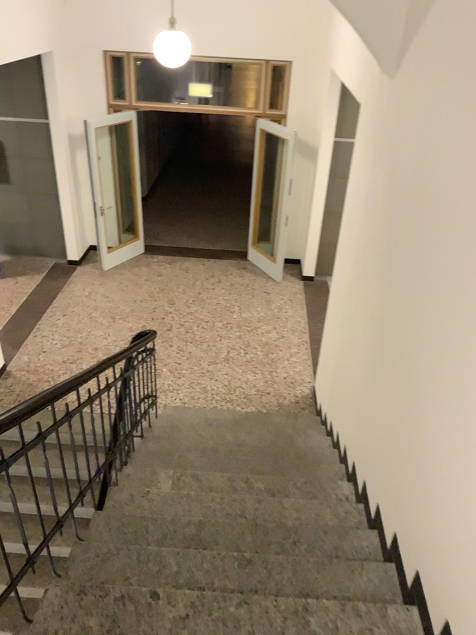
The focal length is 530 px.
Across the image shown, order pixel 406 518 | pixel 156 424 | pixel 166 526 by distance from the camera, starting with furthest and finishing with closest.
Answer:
pixel 156 424, pixel 166 526, pixel 406 518

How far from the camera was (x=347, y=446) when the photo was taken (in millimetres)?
3715

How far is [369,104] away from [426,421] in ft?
7.87

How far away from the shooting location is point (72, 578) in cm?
232

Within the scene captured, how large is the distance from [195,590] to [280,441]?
212cm

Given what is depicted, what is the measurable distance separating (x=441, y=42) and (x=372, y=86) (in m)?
1.27

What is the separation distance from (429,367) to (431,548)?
2.34 feet

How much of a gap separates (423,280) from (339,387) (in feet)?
6.29

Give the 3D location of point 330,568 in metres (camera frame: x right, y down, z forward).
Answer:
(0.43, 1.19, 2.44)

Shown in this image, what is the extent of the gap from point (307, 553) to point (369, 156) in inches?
101

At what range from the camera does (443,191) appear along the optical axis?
2.19 meters

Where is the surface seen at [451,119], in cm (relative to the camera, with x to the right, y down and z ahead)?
(87, -78, 214)

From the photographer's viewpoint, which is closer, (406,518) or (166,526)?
(406,518)

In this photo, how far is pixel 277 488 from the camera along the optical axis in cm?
338

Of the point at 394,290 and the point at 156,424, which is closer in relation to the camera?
the point at 394,290

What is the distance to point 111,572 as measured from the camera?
2.35 m

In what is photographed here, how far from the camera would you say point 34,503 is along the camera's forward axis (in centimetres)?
230

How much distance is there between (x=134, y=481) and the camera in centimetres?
341

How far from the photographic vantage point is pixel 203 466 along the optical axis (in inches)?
146

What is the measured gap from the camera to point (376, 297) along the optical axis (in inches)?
126

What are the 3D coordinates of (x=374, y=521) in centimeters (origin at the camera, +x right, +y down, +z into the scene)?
(76, 117, 294)

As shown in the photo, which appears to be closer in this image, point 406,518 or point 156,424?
point 406,518

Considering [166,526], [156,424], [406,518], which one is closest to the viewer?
[406,518]
